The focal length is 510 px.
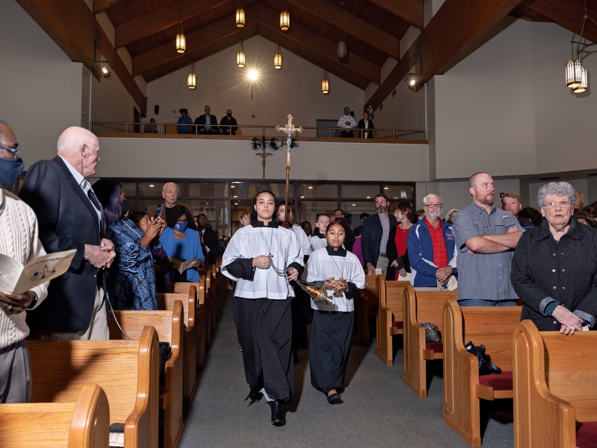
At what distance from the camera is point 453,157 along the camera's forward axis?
12.0 metres

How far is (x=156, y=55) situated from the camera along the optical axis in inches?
604

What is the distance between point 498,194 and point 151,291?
10802mm

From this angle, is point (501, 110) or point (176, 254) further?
point (501, 110)

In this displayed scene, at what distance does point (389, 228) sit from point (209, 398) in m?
3.58

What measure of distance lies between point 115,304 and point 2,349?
5.78ft

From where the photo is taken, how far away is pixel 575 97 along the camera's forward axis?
10750mm

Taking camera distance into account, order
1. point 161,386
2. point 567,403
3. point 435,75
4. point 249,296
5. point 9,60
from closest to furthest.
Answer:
point 567,403 → point 161,386 → point 249,296 → point 9,60 → point 435,75

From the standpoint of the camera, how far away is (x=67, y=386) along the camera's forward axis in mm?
2314

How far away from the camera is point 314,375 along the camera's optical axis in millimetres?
4156

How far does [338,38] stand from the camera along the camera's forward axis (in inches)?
594

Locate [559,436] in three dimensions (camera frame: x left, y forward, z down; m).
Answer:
(-1.14, 2.22, 0.93)

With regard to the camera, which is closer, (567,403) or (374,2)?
(567,403)

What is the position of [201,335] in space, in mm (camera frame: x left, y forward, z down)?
(978, 5141, 1132)

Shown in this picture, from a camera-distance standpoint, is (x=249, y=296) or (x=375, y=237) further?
(x=375, y=237)

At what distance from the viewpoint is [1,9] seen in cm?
1000

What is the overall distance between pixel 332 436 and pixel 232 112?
15.0 metres

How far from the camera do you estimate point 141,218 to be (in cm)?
468

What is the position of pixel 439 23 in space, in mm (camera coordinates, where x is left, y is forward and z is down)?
(-3136, 11289, -4462)

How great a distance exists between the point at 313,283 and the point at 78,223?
2.01 meters

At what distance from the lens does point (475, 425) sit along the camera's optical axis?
10.4 ft

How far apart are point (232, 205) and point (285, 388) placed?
32.7ft

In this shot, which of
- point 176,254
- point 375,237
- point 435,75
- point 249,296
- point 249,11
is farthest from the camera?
point 249,11
